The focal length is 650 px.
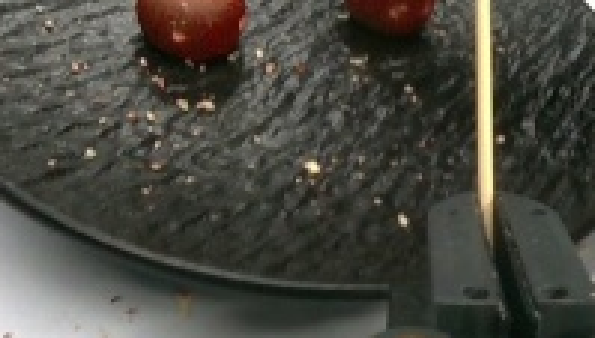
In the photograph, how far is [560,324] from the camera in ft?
0.229

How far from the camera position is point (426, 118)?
0.625ft

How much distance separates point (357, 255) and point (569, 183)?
6.6 centimetres

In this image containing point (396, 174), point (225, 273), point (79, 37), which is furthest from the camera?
point (79, 37)

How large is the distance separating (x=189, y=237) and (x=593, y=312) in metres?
0.087

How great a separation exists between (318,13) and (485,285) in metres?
0.162

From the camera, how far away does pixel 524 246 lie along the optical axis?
3.32 inches

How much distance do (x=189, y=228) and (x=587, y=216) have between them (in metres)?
0.095

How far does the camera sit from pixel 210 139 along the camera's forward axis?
0.561 feet

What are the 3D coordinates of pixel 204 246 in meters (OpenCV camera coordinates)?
(-0.018, 0.016, 0.134)

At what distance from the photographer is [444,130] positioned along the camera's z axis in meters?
0.187

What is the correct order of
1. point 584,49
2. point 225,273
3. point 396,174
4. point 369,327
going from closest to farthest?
point 225,273, point 369,327, point 396,174, point 584,49

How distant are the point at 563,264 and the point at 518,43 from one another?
159mm

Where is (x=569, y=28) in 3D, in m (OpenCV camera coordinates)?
(0.098, -0.051, 0.222)

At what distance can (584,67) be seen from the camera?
0.207 meters

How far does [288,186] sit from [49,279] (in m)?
0.056

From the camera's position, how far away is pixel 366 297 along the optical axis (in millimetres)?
129

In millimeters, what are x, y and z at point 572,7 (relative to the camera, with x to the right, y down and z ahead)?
(102, -60, 229)

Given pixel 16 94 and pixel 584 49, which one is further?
pixel 584 49

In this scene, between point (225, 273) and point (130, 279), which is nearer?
point (225, 273)

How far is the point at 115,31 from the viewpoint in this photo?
0.647 ft

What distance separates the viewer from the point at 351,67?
0.204 meters

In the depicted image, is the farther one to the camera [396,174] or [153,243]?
[396,174]
